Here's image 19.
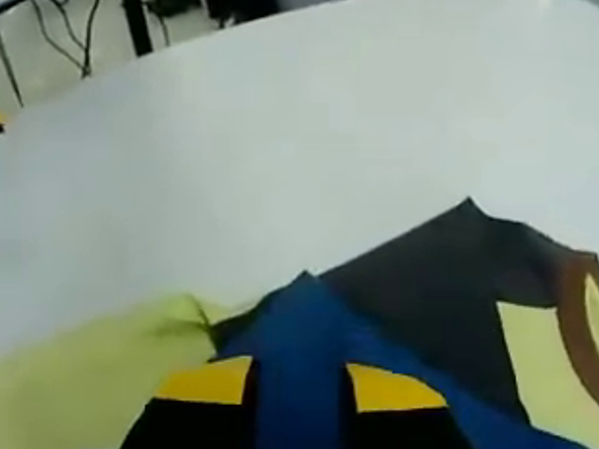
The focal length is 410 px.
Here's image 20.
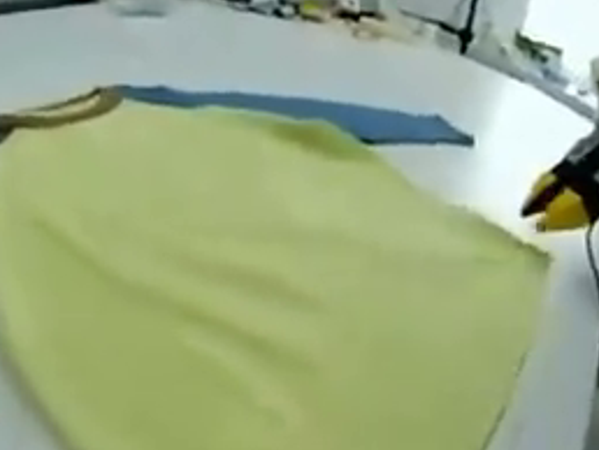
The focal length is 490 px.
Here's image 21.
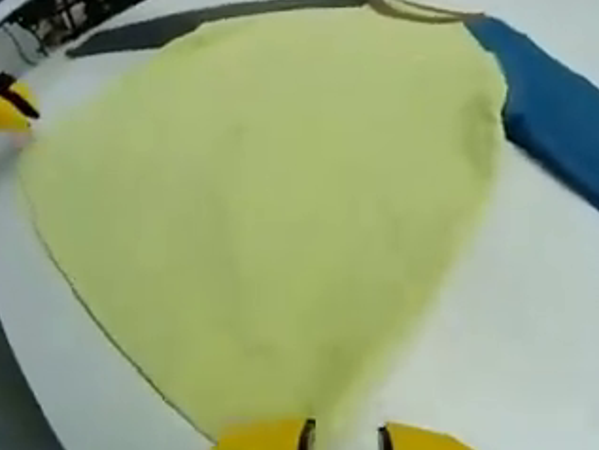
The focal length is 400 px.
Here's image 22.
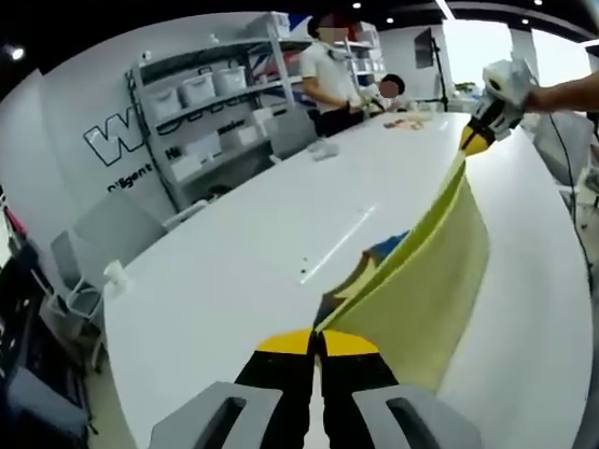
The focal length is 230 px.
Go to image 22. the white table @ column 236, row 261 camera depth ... 51 cm
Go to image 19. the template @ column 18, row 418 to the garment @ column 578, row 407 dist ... 28 cm
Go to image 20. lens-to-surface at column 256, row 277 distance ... 26 cm
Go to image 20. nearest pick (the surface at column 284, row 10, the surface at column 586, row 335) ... the surface at column 586, row 335
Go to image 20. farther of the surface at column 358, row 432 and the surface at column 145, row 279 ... the surface at column 145, row 279
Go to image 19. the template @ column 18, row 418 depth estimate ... 16 cm
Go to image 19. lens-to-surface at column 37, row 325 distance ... 20 cm
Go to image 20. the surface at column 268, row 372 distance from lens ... 20 cm
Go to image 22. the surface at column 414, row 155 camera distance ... 78 cm
